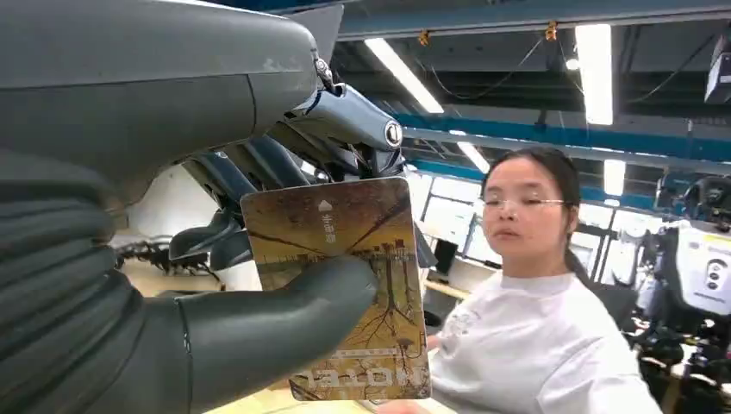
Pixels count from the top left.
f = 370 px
(1) More than 200 centimetres between the camera and the spot at (660,391)? Yes or no?
Solution: No
(2) What's the depth to the spot at (677,332)?
Solution: ~136 centimetres
(3) Tell me if the spot at (680,239) is farther away than the spot at (171,266). Yes or no?
Solution: Yes
